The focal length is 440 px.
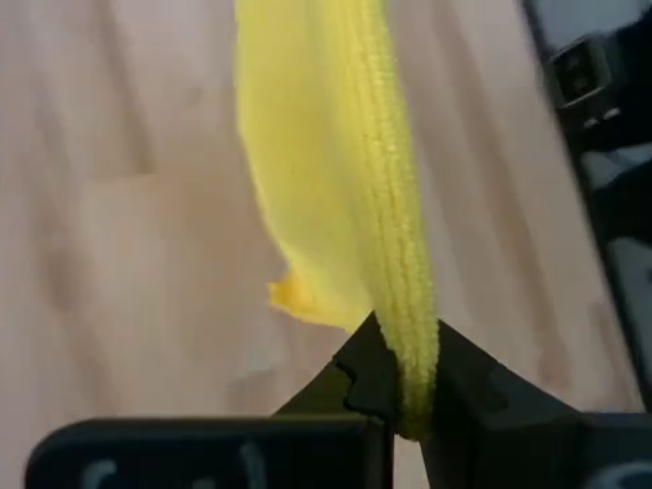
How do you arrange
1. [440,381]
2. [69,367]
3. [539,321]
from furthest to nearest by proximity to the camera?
[539,321] > [69,367] > [440,381]

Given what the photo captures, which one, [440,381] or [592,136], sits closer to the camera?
[440,381]

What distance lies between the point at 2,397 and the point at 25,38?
18.4 centimetres

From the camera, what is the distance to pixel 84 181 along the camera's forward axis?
0.244 m

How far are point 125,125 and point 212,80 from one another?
5.7 centimetres

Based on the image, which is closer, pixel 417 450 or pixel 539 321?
pixel 417 450

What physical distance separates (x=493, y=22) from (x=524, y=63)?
4.2 cm

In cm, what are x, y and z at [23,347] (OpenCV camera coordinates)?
(-14.8, 5.1, 22.6)

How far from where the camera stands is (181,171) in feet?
0.849

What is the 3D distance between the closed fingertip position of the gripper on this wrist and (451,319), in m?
0.207

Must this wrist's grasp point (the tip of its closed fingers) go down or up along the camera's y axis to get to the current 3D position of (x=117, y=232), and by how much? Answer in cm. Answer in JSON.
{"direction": "up", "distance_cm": 2.6}

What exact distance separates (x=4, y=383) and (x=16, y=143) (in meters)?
0.120

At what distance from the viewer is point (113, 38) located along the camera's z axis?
0.258m

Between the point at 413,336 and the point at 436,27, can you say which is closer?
the point at 413,336

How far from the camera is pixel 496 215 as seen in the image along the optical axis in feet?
1.060

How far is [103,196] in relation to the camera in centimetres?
24.5

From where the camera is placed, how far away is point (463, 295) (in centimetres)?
30.5

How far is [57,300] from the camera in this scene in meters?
0.233

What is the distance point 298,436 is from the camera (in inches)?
1.37

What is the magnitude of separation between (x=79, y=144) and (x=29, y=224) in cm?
4.9

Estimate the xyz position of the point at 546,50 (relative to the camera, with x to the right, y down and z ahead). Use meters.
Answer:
(0.188, -0.165, 0.359)

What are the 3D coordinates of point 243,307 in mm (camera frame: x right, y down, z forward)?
(-47, 37, 260)

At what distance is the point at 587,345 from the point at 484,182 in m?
0.157

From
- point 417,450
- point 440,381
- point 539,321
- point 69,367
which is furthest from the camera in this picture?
point 539,321

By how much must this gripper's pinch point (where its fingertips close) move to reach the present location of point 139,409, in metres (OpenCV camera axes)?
(-0.116, 0.067, 0.129)

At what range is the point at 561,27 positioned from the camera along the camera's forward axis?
0.365 m

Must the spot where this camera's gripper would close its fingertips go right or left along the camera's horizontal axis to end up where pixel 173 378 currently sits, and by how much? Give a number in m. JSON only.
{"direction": "left", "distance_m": 0.101}
